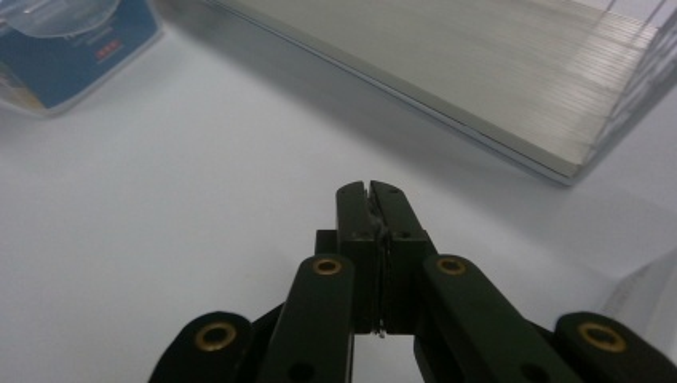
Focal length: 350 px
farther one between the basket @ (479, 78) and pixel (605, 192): The basket @ (479, 78)
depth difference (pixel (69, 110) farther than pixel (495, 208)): 48 millimeters
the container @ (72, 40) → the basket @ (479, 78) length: 245 millimeters
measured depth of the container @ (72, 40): 206 millimeters
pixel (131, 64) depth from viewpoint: 249 millimeters
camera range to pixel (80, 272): 163 millimeters
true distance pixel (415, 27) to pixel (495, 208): 138 millimeters
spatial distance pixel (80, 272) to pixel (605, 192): 263 millimeters
